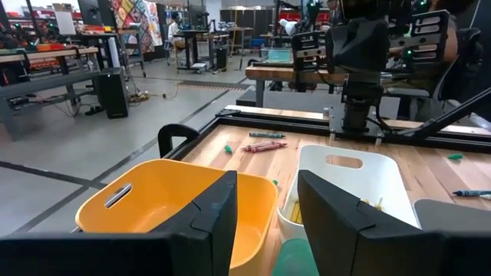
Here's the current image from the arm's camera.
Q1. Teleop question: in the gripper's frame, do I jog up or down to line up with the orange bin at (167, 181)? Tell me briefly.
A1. It's down.

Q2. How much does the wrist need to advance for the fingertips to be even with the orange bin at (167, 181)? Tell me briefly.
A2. 23.1cm in the pointing direction.

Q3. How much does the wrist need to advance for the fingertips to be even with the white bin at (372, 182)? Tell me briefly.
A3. 24.8cm in the pointing direction.

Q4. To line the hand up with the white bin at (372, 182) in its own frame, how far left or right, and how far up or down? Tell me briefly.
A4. It's 18.7cm right and 14.1cm down.

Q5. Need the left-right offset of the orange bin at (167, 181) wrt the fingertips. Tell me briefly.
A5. That's 13.0cm left.

